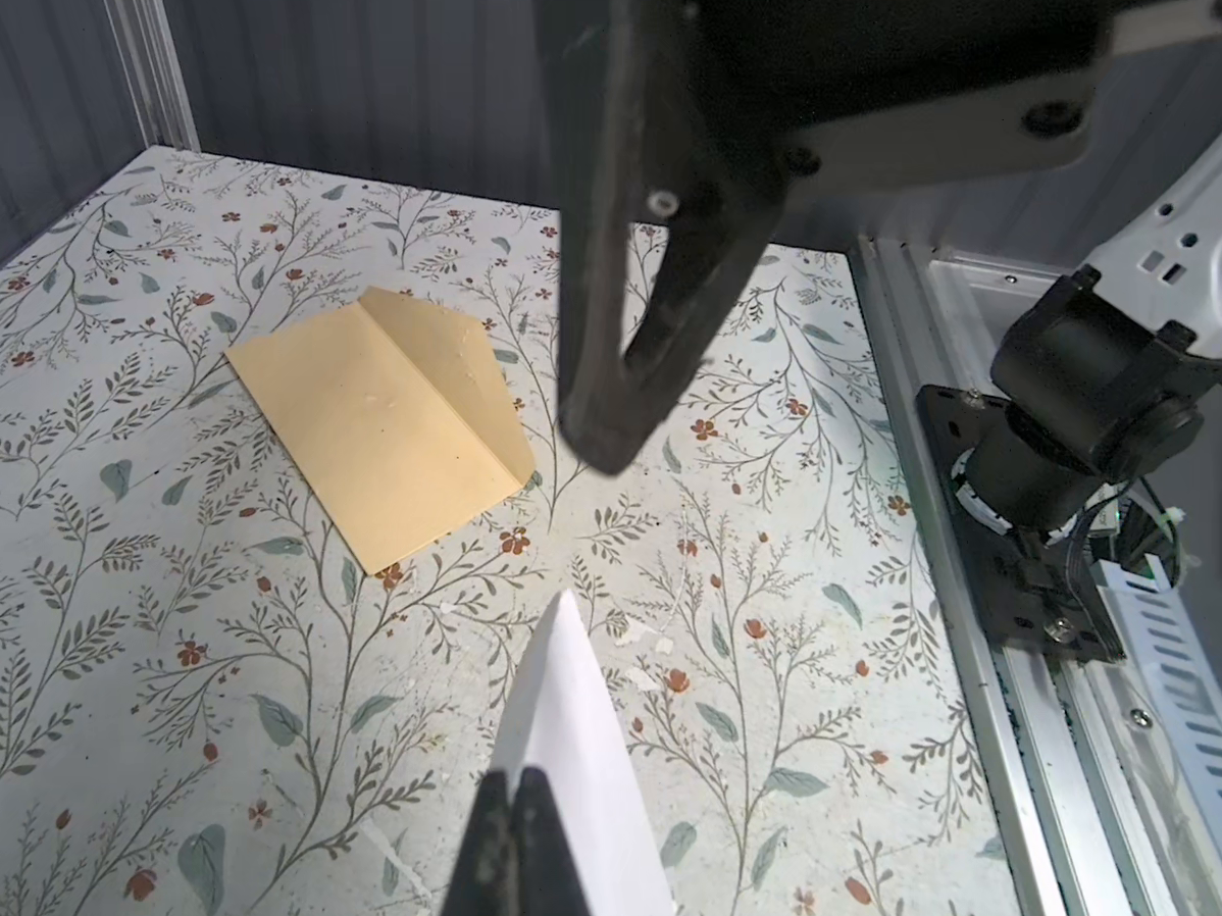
If you swept your eyes up from the bottom edge of the picture, which of the letter or the tan envelope would you come to first? Answer: the letter
Going straight to the letter from the tan envelope, does the wrist move toward the image's left or right side? Answer: right
Would a depth camera at this viewpoint give the tan envelope a greater depth reading than the letter? Answer: yes
In 'from the camera, the tan envelope is on the ___ of the letter', which option is incorrect, left or right? Answer: right
In a depth map from this camera where larger values mean farther, would the letter have a smaller value than the tan envelope? Answer: yes
